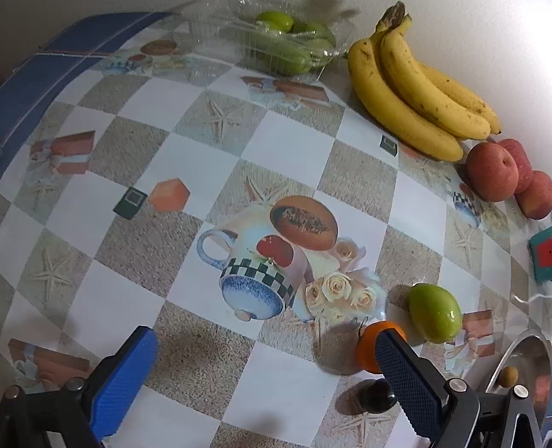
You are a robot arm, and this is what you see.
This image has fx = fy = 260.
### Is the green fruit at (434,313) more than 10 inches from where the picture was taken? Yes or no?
no

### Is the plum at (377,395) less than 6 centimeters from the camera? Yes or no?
no

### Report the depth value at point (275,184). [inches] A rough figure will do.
8 inches

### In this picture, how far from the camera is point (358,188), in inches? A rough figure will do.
8 inches

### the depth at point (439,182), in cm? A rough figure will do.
24 centimeters

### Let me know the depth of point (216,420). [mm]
133 millimeters

